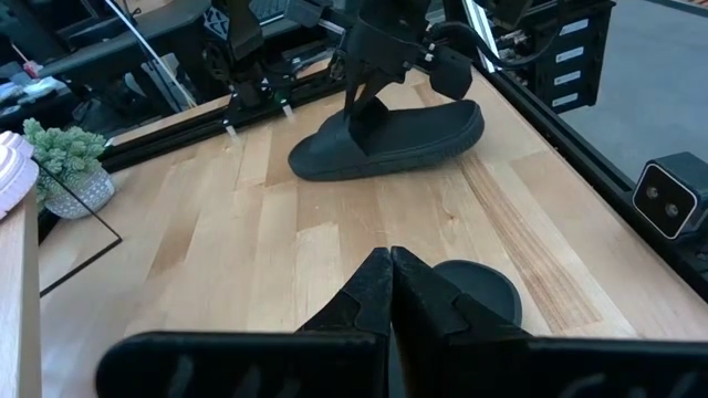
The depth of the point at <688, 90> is 164 cm.
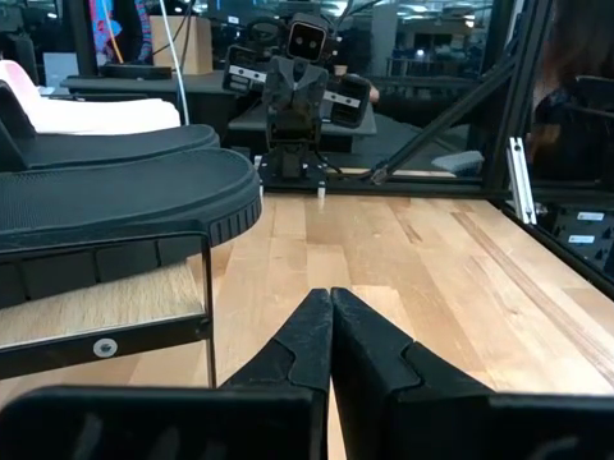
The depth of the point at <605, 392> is 33 cm.
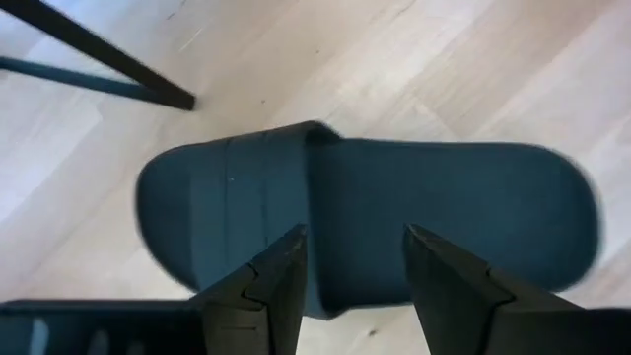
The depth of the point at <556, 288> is 14 cm.
